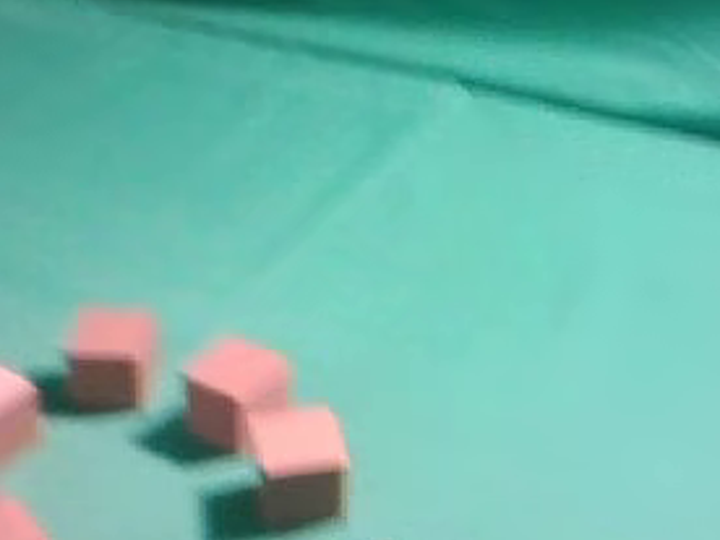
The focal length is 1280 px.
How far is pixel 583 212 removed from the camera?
62.9cm

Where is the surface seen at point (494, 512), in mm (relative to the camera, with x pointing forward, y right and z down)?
(452, 48, 86)

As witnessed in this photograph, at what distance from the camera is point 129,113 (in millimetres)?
726

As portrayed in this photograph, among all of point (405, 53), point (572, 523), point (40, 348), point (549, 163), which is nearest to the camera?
point (572, 523)

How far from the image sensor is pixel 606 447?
48.1 centimetres

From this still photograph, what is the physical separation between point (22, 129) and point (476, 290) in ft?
0.95

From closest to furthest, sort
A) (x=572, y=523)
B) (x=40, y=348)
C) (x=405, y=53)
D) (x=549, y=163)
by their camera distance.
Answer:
1. (x=572, y=523)
2. (x=40, y=348)
3. (x=549, y=163)
4. (x=405, y=53)

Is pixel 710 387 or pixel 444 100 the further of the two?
pixel 444 100

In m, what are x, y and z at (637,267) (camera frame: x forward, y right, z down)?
(0.586, 0.128, -0.001)

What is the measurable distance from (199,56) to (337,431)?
0.40 meters

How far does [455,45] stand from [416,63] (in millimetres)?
27

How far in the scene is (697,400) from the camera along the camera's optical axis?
19.82 inches

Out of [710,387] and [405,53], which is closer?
[710,387]

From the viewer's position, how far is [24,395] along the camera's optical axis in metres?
0.48

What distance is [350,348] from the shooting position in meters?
0.54

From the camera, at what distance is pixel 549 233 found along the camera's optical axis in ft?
2.01

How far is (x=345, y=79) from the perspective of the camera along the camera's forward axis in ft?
2.51

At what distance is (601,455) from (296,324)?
14.6 cm

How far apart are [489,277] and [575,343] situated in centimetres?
6.0

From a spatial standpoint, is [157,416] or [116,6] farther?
[116,6]

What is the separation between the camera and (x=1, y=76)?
2.527 feet

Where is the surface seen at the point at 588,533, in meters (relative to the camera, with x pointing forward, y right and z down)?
(0.443, 0.080, 0.092)

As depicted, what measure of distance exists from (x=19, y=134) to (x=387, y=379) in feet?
0.97
